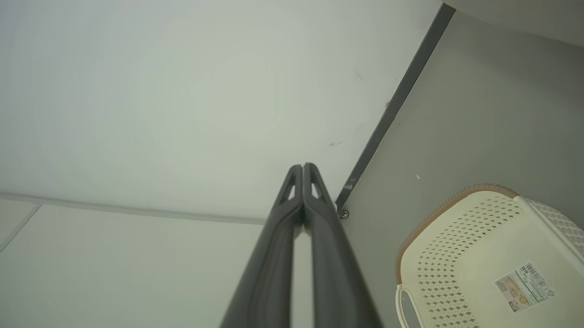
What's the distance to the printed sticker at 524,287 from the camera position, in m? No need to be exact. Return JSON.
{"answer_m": 0.36}

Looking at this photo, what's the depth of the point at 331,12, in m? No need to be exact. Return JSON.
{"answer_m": 0.55}

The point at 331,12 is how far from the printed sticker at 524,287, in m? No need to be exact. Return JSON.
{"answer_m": 0.68}

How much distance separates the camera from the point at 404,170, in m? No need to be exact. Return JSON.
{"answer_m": 0.69}

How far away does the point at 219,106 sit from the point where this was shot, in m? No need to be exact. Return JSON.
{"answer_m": 0.69}

